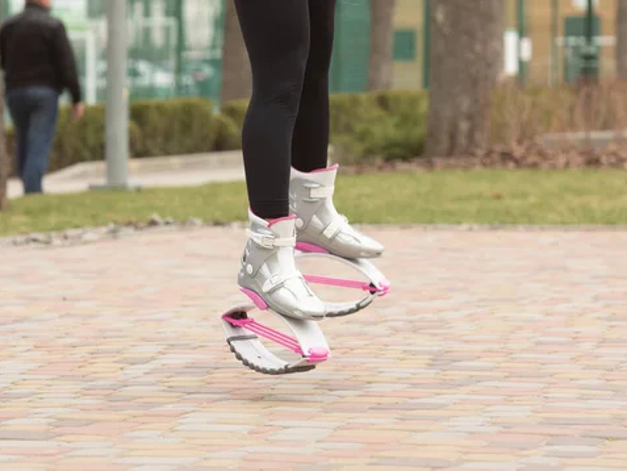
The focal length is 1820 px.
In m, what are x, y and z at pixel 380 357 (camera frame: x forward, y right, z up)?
(6.05, 0.22, -0.40)

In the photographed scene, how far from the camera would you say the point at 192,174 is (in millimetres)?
21155

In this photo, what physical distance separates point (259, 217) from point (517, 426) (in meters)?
0.96

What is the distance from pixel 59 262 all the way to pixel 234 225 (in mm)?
2448

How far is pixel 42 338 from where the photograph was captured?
6.70 m

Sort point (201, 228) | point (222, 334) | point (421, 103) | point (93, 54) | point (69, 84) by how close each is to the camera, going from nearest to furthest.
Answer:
point (222, 334) < point (201, 228) < point (69, 84) < point (421, 103) < point (93, 54)

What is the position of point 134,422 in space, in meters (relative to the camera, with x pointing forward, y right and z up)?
(4.91, -0.48, -0.50)

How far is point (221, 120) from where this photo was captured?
80.1 ft

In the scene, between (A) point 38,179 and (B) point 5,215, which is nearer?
(B) point 5,215

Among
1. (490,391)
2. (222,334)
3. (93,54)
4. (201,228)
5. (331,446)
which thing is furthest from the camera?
(93,54)

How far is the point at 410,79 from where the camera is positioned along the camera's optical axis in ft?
112

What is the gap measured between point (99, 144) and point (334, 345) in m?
16.6

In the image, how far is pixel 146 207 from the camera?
13749mm

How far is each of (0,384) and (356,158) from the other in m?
13.9

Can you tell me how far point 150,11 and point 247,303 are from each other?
26.0m

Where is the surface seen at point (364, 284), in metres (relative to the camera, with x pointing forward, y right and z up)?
(5.38, 0.15, -0.15)

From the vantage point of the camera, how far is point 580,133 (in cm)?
1905

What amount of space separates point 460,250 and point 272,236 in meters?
5.05

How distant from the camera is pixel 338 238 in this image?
533 cm

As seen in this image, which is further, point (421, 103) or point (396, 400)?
point (421, 103)

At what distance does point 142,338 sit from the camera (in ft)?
21.8

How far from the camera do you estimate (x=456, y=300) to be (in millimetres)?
7719

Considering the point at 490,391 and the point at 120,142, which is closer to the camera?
the point at 490,391
